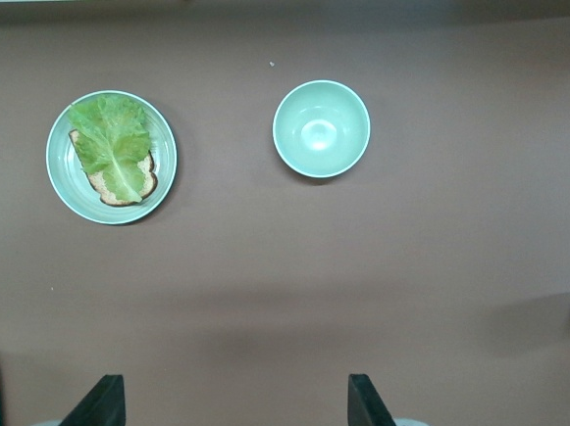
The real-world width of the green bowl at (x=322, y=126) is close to 138 millimetres.
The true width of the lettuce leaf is 111 millimetres.
